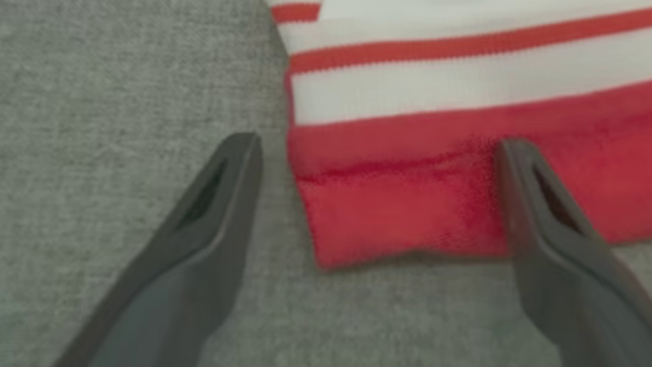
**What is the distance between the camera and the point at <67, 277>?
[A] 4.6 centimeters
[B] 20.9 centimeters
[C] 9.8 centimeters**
C

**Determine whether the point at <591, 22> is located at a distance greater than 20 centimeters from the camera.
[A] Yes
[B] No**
B

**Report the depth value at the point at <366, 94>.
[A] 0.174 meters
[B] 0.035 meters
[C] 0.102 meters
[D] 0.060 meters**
C

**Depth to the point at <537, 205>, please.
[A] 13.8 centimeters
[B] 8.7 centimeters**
B

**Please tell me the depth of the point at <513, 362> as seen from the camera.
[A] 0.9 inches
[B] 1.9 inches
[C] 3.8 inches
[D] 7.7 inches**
C

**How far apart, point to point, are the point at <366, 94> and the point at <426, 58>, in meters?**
0.013 meters

